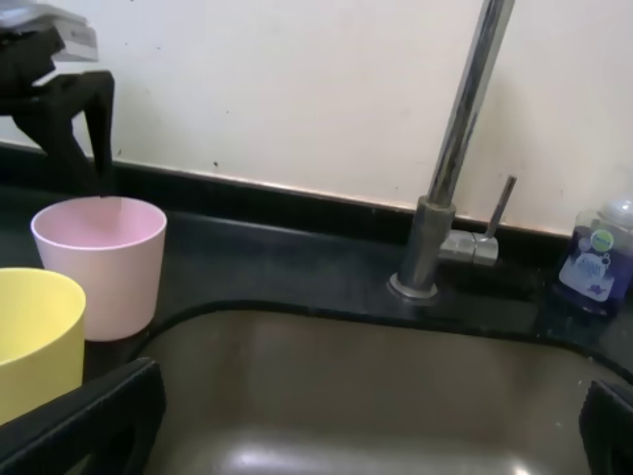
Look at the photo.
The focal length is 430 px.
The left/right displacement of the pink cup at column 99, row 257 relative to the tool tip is 167mm to the left.
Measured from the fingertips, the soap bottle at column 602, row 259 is 407mm away.
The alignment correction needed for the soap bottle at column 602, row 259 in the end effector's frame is 226mm to the right and 148mm down.
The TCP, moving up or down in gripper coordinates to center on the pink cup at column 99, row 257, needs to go 57mm down.
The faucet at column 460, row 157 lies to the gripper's right.
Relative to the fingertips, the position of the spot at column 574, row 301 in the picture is higher.
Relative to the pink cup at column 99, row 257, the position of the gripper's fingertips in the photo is lower.
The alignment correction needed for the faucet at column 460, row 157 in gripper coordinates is 70mm to the right and 38mm down.
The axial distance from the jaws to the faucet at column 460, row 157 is 288mm.
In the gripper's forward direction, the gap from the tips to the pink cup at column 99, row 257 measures 147mm.
